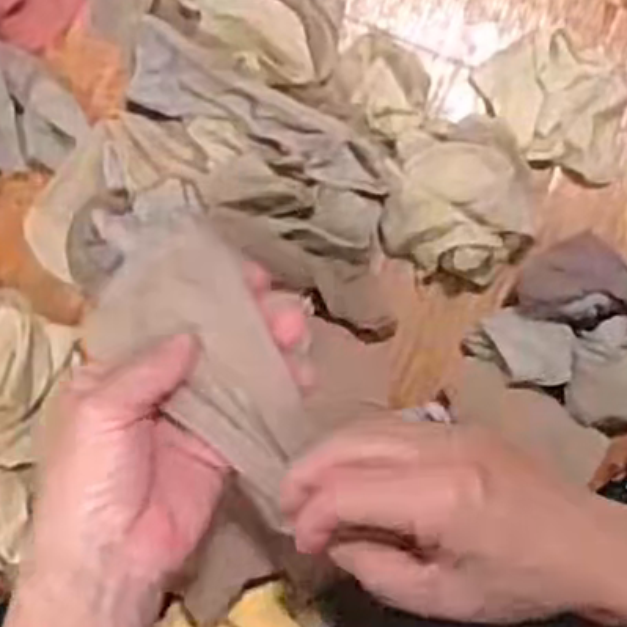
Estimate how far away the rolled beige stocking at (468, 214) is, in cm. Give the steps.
Endpoints: (472, 115), (471, 290)
True span ≈ 9.7 cm
Apparent span = √((472 - 471)² + (290 - 115)²) = 175 px
Focal length ≈ 1070 px
Distance = focal length · true span / apparent span = 1070 · 9.7 / 175 = 59.3 cm
